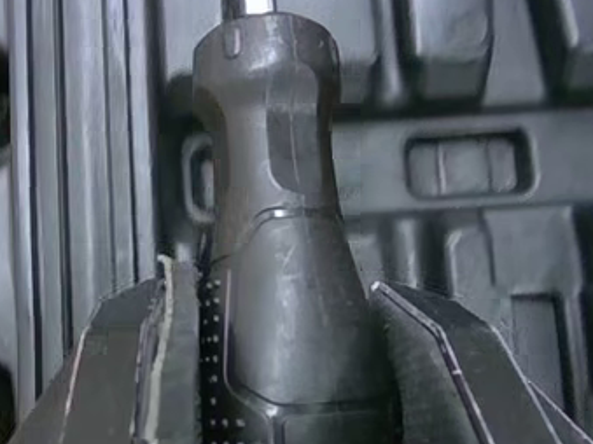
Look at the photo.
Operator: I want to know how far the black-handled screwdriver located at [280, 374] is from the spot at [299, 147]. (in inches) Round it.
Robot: Close to 1 in.
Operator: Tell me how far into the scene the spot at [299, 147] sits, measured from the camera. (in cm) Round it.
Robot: The camera is 9 cm from the spot at [299, 147].
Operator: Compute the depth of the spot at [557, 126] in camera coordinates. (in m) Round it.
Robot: About 0.14 m from the camera.
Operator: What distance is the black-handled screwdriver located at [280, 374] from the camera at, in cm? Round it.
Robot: Its depth is about 8 cm.
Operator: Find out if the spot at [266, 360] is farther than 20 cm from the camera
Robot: no
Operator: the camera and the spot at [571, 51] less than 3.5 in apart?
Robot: no
